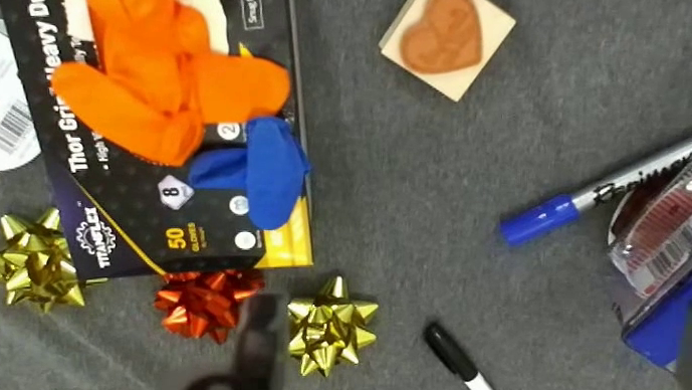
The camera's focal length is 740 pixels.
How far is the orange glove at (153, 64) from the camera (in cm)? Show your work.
True span ≈ 7.6 cm
Opposite edges: (95, 133), (199, 11)
Span in pixels = √((199 − 95)² + (133 − 11)²) = 160 px
Depth = focal length × true span ÷ span in pixels = 740 × 7.6 ÷ 160 = 35.1 cm
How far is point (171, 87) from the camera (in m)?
0.33
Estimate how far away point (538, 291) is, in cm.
47.8
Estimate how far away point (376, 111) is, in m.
0.41
